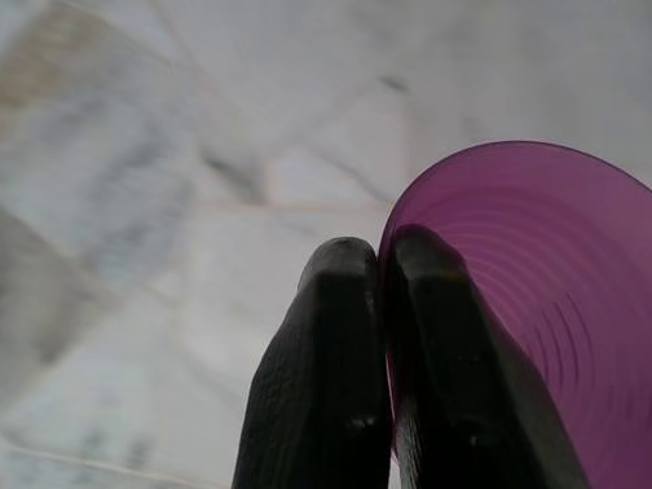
depth of point (148, 409)	0.79 m
depth of the purple plastic cup near (593, 338)	0.12 m
depth of point (177, 42)	0.79 m
depth of point (271, 193)	0.75 m
